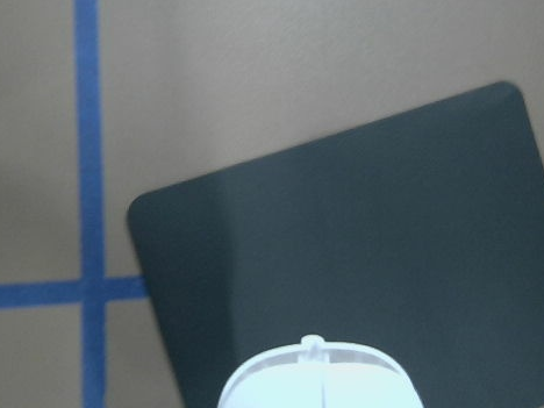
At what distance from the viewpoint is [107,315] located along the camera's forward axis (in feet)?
0.78

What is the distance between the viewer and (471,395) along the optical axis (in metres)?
0.28

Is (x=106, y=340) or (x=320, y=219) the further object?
(x=320, y=219)

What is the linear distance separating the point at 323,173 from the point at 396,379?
0.12 meters

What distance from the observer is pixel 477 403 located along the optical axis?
27.6 centimetres

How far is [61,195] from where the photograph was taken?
0.23 metres

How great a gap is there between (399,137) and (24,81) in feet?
0.57

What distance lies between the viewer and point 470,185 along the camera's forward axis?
0.900 ft

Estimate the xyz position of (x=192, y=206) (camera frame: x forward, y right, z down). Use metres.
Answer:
(0.244, -0.036, 0.001)

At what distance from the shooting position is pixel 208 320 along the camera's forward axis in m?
0.25

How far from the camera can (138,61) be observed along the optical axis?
239mm

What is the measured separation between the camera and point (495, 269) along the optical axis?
0.913ft

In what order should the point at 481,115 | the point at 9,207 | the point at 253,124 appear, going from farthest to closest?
1. the point at 481,115
2. the point at 253,124
3. the point at 9,207

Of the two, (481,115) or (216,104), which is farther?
(481,115)

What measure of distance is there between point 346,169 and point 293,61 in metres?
0.06

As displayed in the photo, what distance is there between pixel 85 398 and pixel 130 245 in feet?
0.22

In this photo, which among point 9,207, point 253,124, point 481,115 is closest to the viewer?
point 9,207

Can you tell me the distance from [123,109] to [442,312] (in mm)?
182

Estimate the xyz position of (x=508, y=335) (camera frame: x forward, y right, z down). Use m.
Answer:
(0.280, 0.122, 0.068)

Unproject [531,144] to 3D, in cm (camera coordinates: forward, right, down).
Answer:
(28.2, 13.8, -3.1)

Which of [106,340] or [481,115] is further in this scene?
[481,115]

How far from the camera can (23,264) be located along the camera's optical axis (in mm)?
229

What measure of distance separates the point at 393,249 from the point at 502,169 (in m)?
0.07
